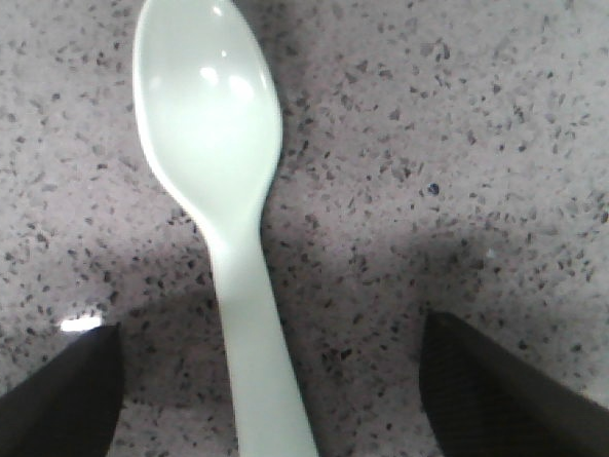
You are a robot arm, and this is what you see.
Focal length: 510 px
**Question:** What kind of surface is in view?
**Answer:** A grey speckled stone-like surface

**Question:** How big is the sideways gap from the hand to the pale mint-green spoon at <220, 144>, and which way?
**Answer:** Left 0.012 m.

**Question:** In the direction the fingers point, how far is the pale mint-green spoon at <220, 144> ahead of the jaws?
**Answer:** 0.016 m.

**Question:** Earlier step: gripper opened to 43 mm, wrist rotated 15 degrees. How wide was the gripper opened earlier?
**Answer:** 43 mm

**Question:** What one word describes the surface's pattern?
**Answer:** Speckled

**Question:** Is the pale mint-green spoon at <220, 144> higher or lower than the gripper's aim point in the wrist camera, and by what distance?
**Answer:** Up 0.046 m.

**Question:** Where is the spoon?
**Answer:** The spoon is lying on the countertop, between the two dark gripper fingers.

